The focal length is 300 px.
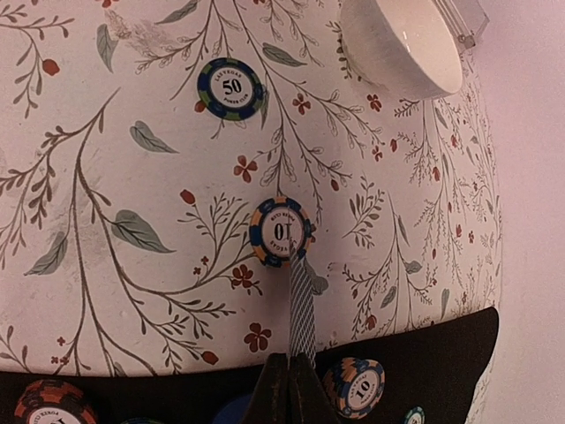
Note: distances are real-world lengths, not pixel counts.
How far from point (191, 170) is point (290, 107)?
7.7 centimetres

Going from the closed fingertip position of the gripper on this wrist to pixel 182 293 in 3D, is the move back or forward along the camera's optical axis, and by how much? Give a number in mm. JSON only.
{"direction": "forward", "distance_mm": 42}

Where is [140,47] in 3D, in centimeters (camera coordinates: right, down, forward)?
(-7.7, -8.7, 13.2)

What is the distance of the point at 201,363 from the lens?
13.6 centimetres

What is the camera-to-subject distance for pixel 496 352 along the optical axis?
1.199 ft

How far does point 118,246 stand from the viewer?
0.122m

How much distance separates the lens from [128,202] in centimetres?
12.6

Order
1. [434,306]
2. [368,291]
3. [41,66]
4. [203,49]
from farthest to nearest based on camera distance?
1. [434,306]
2. [368,291]
3. [203,49]
4. [41,66]

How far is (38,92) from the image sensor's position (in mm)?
102

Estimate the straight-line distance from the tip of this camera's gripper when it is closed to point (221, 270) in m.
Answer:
0.067

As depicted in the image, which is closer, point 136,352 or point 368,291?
point 136,352

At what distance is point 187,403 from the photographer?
0.125m

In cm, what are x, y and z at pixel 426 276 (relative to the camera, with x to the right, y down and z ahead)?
(13.1, 6.1, 25.0)

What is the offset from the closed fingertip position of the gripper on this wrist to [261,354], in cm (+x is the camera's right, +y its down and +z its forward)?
(-1.4, 2.8, 6.2)

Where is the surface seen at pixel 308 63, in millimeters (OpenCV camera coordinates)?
(18, -104, 195)

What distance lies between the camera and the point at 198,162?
5.77 inches

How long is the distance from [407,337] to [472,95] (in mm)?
381

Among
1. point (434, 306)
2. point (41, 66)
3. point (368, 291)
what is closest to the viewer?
point (41, 66)

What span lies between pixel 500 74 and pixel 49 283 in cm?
61.8

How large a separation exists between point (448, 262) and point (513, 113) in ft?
1.029

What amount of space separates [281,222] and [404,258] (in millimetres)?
124

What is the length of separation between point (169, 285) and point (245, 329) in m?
0.048

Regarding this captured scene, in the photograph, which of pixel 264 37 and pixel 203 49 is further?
pixel 264 37

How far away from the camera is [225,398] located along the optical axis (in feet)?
0.445

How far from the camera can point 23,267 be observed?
0.313 ft

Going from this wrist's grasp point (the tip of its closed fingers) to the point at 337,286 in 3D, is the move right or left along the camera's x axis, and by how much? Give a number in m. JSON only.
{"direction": "right", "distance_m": 0.034}

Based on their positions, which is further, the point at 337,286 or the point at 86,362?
the point at 337,286
